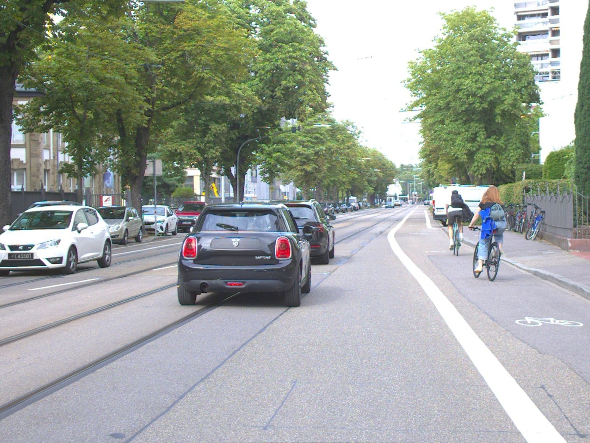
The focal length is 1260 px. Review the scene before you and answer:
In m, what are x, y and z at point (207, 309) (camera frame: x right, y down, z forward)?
(-1.17, 1.17, 16.95)

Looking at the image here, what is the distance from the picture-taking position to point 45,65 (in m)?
44.0

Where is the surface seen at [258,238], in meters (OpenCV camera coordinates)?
(-0.48, 0.22, 16.57)

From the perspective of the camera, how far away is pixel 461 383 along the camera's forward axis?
1052cm

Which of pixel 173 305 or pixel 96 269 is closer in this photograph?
pixel 173 305

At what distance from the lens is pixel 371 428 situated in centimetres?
841

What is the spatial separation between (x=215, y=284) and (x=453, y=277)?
8233 millimetres

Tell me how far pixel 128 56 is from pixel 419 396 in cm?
4286

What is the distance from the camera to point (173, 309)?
16.9 m

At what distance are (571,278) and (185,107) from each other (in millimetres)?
39079

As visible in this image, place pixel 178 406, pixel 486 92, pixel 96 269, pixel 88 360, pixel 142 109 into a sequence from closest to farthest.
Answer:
pixel 178 406 < pixel 88 360 < pixel 96 269 < pixel 142 109 < pixel 486 92

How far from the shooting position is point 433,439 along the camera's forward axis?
818cm

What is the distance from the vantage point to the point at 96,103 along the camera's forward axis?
4584 cm

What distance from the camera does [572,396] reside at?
9.92 meters

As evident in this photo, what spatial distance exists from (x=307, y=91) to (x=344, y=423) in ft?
234

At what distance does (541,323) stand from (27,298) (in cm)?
789

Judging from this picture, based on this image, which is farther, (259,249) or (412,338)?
(259,249)

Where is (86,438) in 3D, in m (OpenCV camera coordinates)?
(-1.31, 1.35, 7.95)

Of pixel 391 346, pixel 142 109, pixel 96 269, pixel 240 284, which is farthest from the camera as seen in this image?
pixel 142 109

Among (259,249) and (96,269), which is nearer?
(259,249)

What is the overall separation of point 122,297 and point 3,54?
1795 cm

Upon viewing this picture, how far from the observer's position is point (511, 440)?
811 cm

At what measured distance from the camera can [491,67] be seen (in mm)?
79276
